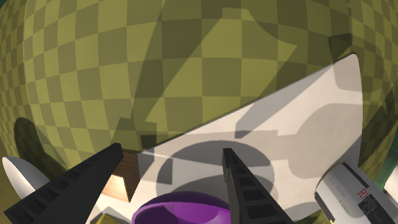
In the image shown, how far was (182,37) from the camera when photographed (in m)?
0.097

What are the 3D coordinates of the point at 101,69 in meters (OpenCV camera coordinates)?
(-0.077, -0.033, 0.106)

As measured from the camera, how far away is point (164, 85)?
0.109 meters

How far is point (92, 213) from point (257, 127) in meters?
0.264

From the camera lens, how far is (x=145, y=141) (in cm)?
12.4

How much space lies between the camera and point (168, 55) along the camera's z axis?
0.333 feet

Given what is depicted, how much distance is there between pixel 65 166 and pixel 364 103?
362 mm

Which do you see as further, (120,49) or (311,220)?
(311,220)

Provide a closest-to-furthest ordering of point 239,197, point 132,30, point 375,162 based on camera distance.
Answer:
point 239,197 < point 132,30 < point 375,162

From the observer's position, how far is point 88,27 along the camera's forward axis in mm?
94

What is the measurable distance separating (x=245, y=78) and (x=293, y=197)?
0.148 m

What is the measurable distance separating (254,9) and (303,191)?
7.35 inches

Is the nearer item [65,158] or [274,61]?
[274,61]

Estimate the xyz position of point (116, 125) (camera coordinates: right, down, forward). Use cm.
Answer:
(-6.9, 1.1, 12.0)

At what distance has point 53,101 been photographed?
11.6 cm

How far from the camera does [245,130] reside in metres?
0.115

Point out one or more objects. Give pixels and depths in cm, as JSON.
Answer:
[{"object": "can", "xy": [347, 197], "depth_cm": 8.6}, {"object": "bowl", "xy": [183, 218], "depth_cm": 14.8}, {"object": "cube", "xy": [124, 178], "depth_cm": 9.8}]

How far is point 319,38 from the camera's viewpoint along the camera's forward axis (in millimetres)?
90
